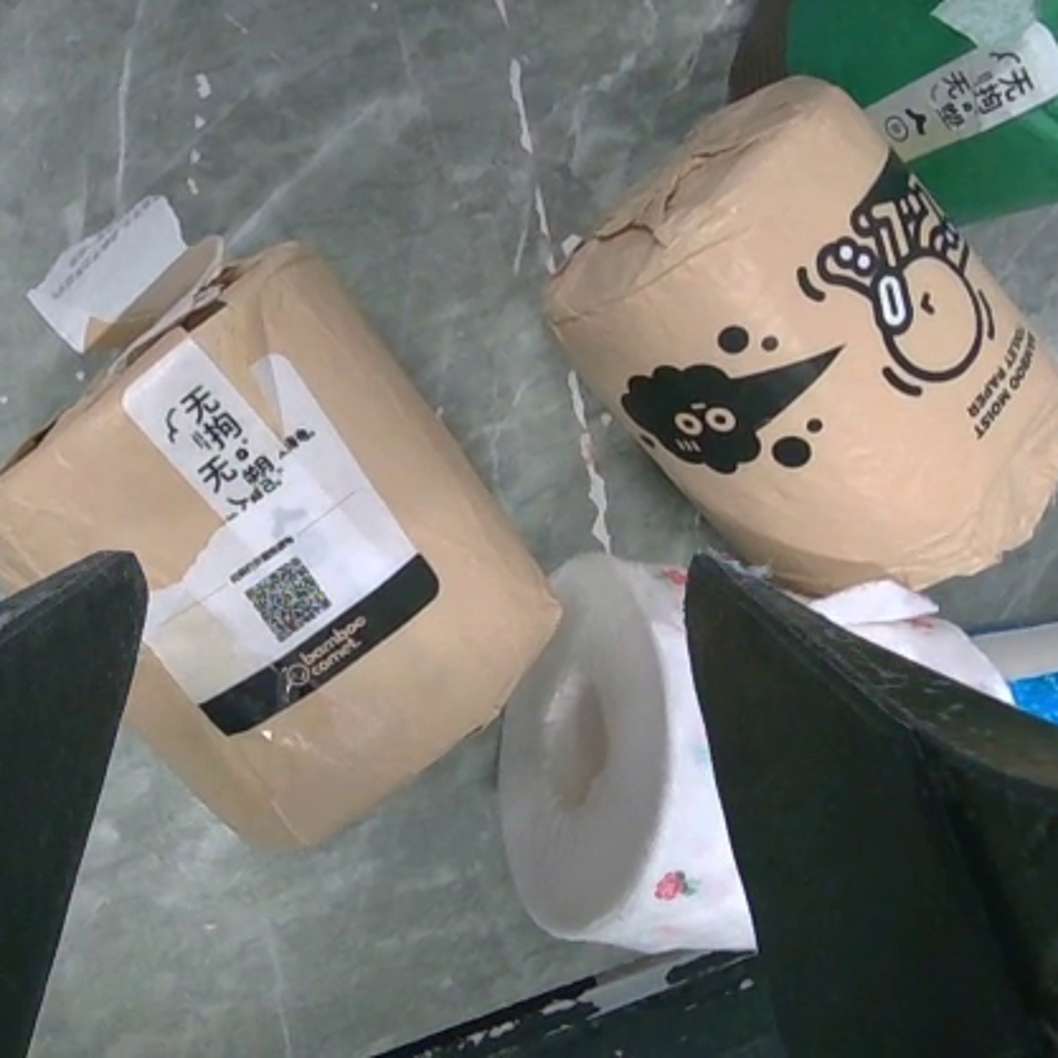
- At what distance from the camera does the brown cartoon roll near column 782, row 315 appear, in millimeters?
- 249 millimeters from the camera.
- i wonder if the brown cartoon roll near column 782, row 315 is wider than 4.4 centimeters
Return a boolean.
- True
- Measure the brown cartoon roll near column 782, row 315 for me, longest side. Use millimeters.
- Roughly 142 millimeters.
